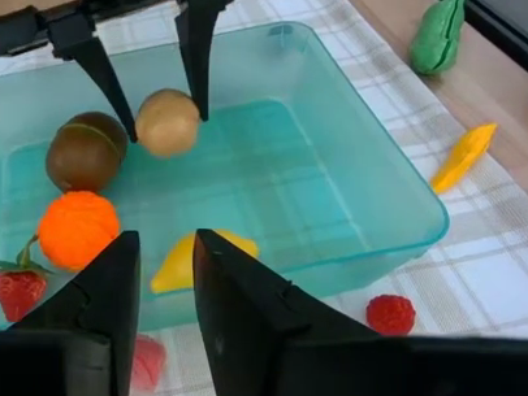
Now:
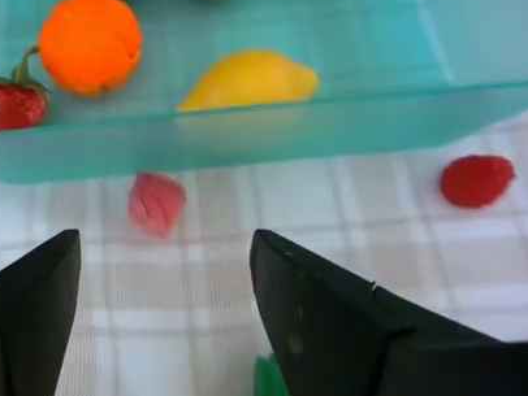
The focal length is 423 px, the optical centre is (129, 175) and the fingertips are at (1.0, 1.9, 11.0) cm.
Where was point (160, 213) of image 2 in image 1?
[146, 371]
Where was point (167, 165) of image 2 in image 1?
[147, 327]
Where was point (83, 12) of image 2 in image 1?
[73, 208]
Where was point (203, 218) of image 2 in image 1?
[182, 370]
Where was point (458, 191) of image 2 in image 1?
[379, 326]
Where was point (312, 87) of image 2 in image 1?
[256, 254]
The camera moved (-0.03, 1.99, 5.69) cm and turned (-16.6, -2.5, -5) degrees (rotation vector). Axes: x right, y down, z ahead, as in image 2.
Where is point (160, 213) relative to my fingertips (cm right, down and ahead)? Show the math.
In image 1: (146, 371)
Lens distortion: small, but the point shifts too little to triangulate reliably
Depth by eye ~ 17.6 cm
Right of the camera = (x - centre x) * depth / focal length = (160 - 129) * 17.6 / 423 = 1.3 cm
Down from the camera = (y - centre y) * depth / focal length = (213 - 175) * 17.6 / 423 = 1.6 cm
Offset = (right, down, depth) - fingertips = (1.3, 1.6, 17.6) - (1.0, 1.9, 11.0) = (0.3, -0.3, 6.6) cm
Between the fingers? no
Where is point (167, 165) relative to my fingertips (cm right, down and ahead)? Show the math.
In image 1: (147, 327)
Lens distortion: small
With the camera's turn undone = (147, 327) rotated by (16.6, 2.5, 5) degrees = (157, 200)
Shift in y = 200 - 165 = 35 px
Pixels from centre = 200 - 175 = 25 px
Depth = (focal length * move down - pixels from centre * move ahead) / shift = (423 * 1.99 - 25 * 5.69) / 35 = (841.77 - 142.25) / 35 = 699.52 / 35 = 20.0 cm
Right of the camera = (x - centre x) * depth / focal length = (167 - 129) * 20.0 / 423 = 1.8 cm
Down from the camera = (y - centre y) * depth / focal length = (165 - 175) * 20.0 / 423 = -0.5 cm
Offset = (right, down, depth) - fingertips = (1.8, -0.5, 20.0) - (1.0, 1.9, 11.0) = (0.8, -2.4, 9.0) cm
Between the fingers? no
